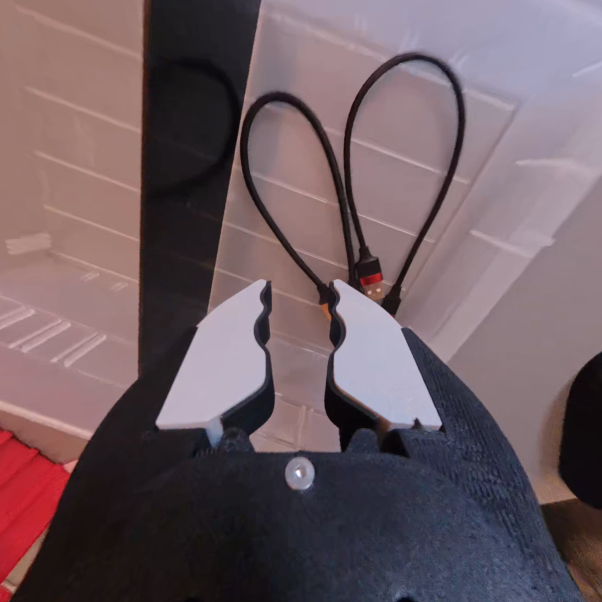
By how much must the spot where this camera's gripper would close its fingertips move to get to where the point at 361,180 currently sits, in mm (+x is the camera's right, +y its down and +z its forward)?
(35, -60, 1)

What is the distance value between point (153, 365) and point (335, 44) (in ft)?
0.531

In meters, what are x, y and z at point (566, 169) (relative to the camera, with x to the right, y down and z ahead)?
(0.137, -0.068, 0.130)

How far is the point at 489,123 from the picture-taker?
0.126 metres

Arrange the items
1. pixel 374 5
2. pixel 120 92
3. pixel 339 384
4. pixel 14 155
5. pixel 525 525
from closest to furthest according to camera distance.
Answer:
pixel 525 525 → pixel 339 384 → pixel 374 5 → pixel 120 92 → pixel 14 155

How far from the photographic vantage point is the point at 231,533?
0.042 metres

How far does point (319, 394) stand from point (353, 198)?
0.154 metres

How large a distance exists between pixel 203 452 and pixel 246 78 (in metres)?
0.164

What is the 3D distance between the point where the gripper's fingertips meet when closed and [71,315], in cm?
15.9

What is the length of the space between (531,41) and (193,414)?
20.0 cm

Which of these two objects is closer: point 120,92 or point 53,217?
point 120,92

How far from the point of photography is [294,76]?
129mm

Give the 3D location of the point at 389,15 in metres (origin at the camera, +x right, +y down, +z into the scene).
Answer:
(0.040, -0.130, 0.115)

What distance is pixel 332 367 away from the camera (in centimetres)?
7.8

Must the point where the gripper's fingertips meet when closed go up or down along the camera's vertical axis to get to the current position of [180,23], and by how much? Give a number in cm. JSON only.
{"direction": "up", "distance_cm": 7.7}

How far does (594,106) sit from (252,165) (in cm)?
16.9

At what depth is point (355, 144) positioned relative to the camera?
0.453 feet

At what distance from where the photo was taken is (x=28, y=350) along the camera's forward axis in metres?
0.145

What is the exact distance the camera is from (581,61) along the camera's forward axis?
0.112 metres

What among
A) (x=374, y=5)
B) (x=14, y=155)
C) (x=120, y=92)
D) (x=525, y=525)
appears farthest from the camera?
(x=14, y=155)

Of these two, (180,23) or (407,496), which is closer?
(407,496)

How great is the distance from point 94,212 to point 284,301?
0.146 metres

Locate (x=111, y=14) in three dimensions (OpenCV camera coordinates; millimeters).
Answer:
(-96, -145, 128)

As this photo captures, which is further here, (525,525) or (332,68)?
(332,68)

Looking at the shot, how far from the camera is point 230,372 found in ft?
0.249

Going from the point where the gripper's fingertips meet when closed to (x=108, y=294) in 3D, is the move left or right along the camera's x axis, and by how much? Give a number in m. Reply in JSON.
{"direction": "left", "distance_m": 0.147}

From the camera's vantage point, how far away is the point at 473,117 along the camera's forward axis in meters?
0.126
